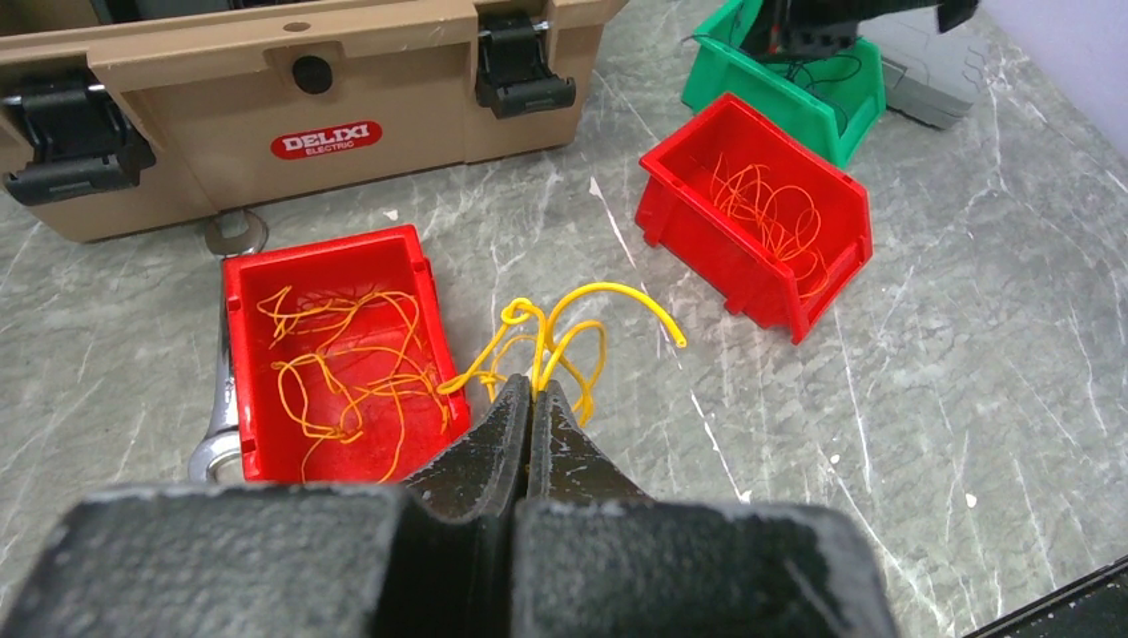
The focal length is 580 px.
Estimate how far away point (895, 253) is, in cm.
52.6
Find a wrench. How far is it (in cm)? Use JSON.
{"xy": [217, 451], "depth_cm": 36.9}
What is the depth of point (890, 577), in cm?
39.3
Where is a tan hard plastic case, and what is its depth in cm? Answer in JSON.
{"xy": [193, 72], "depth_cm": 31.2}
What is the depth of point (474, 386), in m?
0.419
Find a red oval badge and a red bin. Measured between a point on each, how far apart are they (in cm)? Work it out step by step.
Red oval badge: at (303, 145), depth ≈ 41.6 cm
Red bin: at (730, 138), depth ≈ 49.3 cm
Gap in the image plane ≈ 33.5 cm
Depth gap = 49.3 − 41.6 = 7.7 cm
Total distance = √(gap in the image plane² + depth gap²) = √(33.5² + 7.7²) = 34.4 cm
